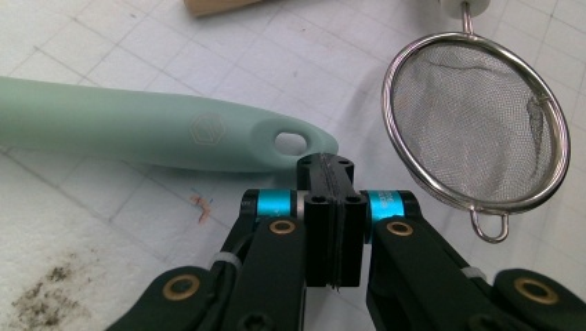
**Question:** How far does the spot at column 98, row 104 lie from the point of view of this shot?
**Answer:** Looking through the camera, the spot at column 98, row 104 is about 3.8 inches away.

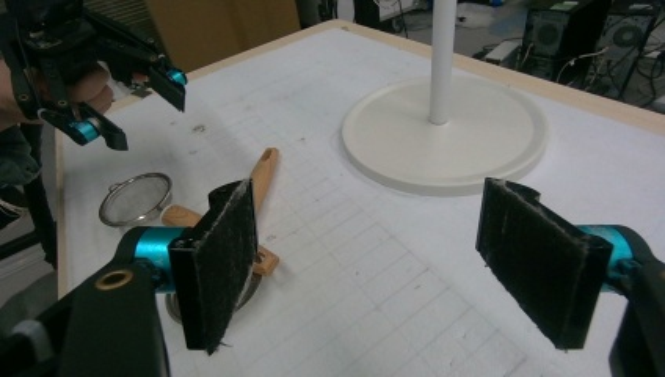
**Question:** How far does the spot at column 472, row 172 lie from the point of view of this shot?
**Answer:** Looking through the camera, the spot at column 472, row 172 is about 11.7 inches away.

